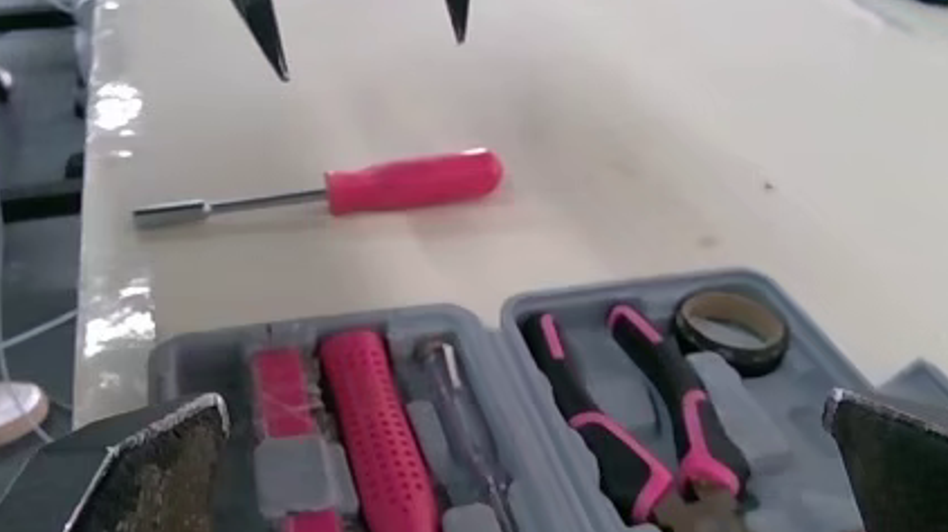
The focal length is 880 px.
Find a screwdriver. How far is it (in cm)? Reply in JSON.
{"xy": [466, 176], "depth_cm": 42.2}
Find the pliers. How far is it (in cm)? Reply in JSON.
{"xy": [695, 503], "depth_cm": 26.8}
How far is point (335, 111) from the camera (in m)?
0.49
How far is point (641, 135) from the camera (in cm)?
49.0
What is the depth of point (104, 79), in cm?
52.6
